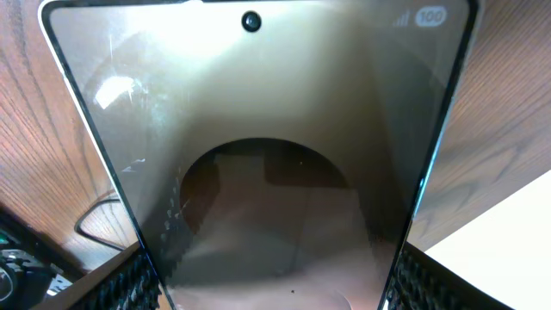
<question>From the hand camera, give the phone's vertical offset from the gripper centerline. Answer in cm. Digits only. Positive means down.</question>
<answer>-5.4</answer>
